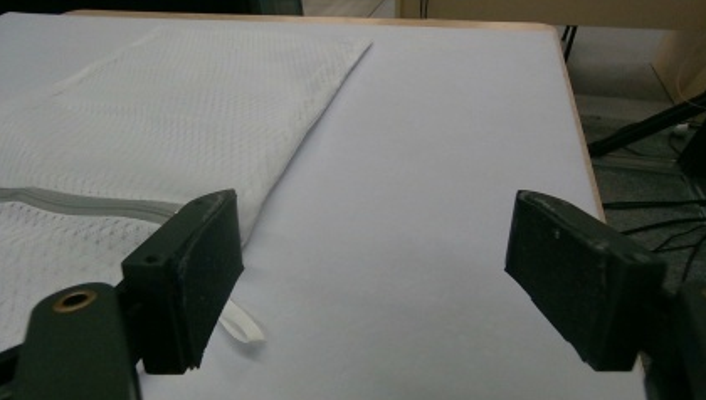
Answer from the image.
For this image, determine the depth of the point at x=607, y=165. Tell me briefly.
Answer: Close to 1281 mm.
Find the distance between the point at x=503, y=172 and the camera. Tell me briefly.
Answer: About 227 mm from the camera.
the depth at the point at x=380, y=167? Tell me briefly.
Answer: About 241 mm from the camera.
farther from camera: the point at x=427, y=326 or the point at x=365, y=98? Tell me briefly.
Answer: It's the point at x=365, y=98.
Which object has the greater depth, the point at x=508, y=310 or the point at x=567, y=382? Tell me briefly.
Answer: The more distant is the point at x=508, y=310.
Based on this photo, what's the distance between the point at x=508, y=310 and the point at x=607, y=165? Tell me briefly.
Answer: It comes to 1408 mm.
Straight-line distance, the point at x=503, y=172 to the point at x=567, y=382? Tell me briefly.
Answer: Looks like 126 mm.
